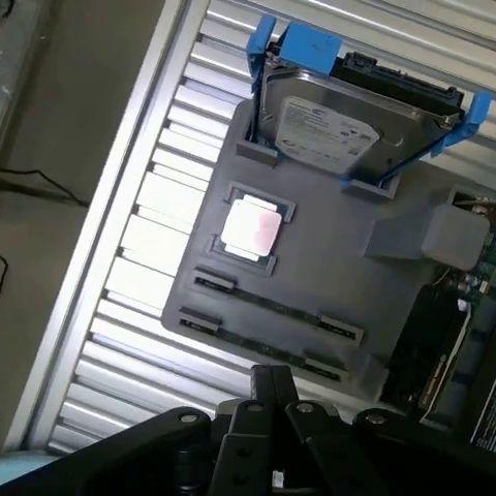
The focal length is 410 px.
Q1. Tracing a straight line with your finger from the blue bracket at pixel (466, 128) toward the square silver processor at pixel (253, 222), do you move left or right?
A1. left

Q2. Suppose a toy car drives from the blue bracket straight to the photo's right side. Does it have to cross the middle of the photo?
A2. no

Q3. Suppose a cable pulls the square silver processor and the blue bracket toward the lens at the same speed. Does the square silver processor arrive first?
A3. no

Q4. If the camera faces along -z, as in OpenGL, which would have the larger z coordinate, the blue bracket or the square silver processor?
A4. the blue bracket

